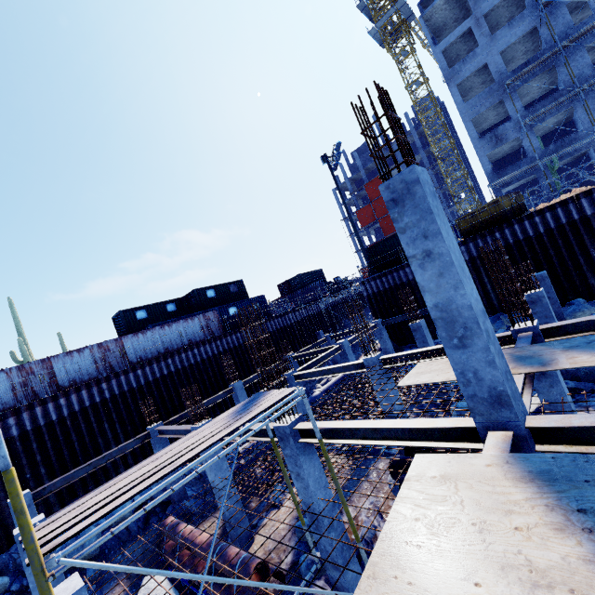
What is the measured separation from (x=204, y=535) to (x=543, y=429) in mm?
11323

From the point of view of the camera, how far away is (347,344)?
18562 mm

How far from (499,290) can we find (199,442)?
27.7 feet

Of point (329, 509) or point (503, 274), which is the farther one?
point (503, 274)

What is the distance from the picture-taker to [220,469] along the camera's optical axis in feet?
36.1

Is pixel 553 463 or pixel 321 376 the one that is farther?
pixel 321 376

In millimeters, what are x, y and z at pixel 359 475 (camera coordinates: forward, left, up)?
(11898, -2473, -7120)

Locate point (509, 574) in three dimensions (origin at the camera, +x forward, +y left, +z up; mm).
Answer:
(2488, -1777, -2313)

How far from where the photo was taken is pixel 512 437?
13.7 feet

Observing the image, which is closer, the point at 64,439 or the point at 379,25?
the point at 64,439

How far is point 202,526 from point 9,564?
7618mm

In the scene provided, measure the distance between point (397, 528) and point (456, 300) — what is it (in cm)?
303

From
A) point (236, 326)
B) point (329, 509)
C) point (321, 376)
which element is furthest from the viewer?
point (236, 326)

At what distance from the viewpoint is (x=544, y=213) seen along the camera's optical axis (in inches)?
659

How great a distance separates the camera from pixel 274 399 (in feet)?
18.6

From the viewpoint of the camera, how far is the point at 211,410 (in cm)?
2139

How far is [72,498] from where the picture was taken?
15.1 metres

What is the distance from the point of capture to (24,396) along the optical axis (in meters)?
16.8

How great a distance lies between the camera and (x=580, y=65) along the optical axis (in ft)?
82.8

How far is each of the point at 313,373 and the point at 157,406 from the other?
11.5m

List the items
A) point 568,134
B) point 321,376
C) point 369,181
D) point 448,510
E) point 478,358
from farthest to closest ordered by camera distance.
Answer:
point 369,181 > point 568,134 > point 321,376 > point 478,358 > point 448,510

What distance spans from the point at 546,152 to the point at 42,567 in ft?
128

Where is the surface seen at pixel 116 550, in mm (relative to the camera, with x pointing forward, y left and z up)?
(12242, 7441, -10425)
